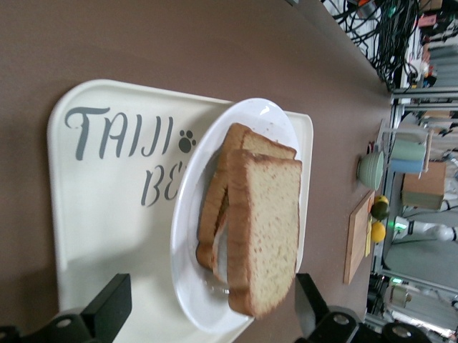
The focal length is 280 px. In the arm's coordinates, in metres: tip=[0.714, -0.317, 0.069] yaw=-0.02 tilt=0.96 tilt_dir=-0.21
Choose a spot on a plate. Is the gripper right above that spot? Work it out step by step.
Plate: at (204, 303)
Where the gripper would land: (134, 244)
Error right in the image ~ 0.052 m
Error up in the image ~ -0.077 m
Image right, in the arm's axes = (cos(yaw), sin(yaw)) = (cos(-0.02), sin(-0.02)) = (1.000, -0.020)
Image up, in the arm's axes = (-sin(yaw), cos(yaw)) = (0.020, 1.000)
Move = error right * image right + error up * image up = 0.052 * (1.000, -0.020) + (-0.077) * (0.020, 1.000) = (0.050, -0.078) m
New position = tip + move = (0.714, -0.317) + (0.050, -0.078) = (0.764, -0.395) m
Length of the move = sqrt(0.050**2 + (-0.078)**2) = 0.093 m
Lined up (within 0.02 m)? 0.093 >= 0.02, so no
